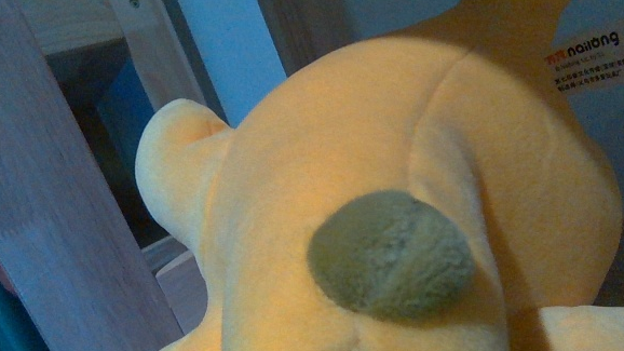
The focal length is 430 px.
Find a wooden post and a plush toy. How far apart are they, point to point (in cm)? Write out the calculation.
Wooden post: pixel (49, 213), depth ≈ 24.4 cm
Plush toy: pixel (393, 159), depth ≈ 7.5 cm
Difference in the image plane ≈ 16.4 cm
Depth difference = 24.4 − 7.5 = 16.9 cm
Straight-line distance = √(difference in the image plane² + depth difference²) = √(16.4² + 16.9²) = 23.5 cm
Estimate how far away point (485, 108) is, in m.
0.100
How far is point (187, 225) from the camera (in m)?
0.125
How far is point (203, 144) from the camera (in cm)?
13.7
